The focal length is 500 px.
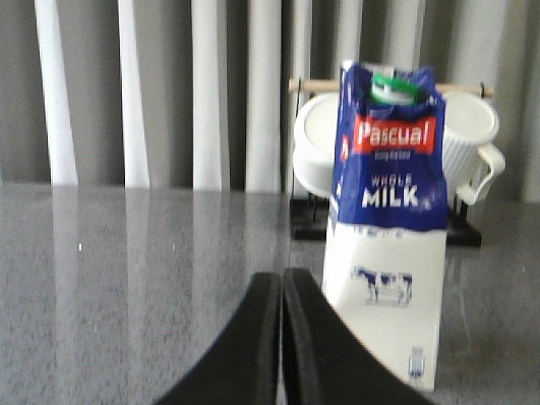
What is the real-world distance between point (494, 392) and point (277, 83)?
1.688ft

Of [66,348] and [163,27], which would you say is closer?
[66,348]

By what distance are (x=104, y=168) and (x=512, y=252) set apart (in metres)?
0.604

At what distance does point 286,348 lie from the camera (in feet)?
0.321

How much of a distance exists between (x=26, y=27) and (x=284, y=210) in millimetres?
485

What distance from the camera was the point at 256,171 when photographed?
0.776m

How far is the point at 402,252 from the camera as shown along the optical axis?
0.313 meters

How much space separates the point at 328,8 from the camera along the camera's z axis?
0.710 m

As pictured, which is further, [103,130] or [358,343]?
[103,130]

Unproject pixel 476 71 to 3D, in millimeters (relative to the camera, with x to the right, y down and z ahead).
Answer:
(295, -187, 696)

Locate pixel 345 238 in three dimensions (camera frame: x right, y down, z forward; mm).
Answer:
(48, 23, 319)

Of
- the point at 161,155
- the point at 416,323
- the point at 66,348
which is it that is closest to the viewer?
the point at 416,323

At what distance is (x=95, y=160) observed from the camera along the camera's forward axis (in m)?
0.798

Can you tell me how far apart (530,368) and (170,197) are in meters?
0.524

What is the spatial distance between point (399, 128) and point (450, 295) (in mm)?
230

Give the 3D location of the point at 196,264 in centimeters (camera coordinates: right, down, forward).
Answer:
(-7.4, 6.2, 51.6)

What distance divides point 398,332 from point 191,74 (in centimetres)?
56.7

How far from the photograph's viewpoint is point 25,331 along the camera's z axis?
39.7cm

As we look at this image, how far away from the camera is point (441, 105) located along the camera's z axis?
28.5 centimetres

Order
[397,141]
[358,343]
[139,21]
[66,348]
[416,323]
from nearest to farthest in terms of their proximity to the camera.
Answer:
[358,343] < [397,141] < [416,323] < [66,348] < [139,21]

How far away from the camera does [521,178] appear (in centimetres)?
77.7

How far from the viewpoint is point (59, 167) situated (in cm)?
79.2
